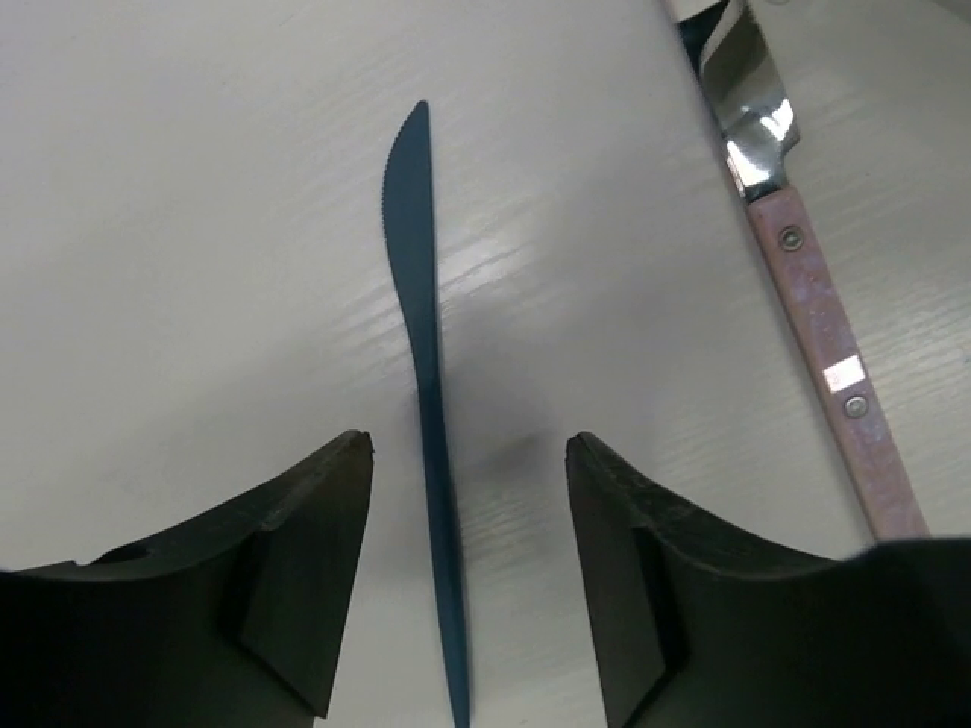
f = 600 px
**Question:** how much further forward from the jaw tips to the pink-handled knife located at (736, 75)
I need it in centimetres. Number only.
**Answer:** 6.5

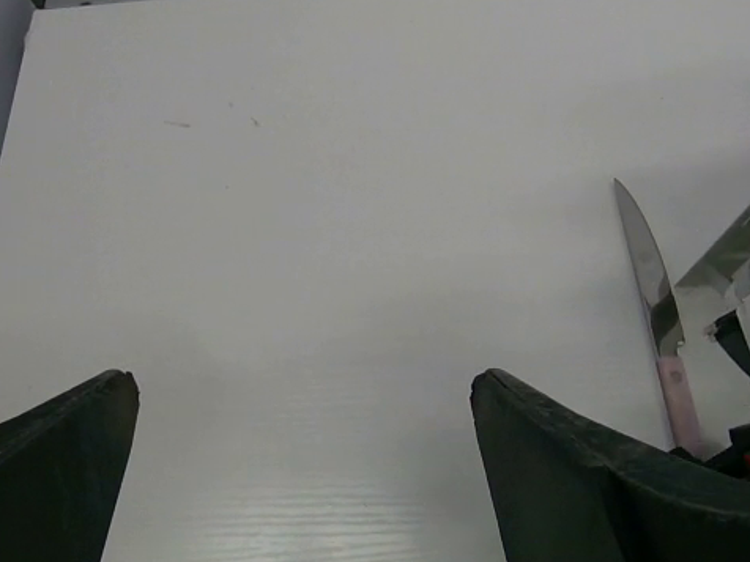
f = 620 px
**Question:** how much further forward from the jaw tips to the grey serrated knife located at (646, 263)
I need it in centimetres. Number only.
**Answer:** 16.8

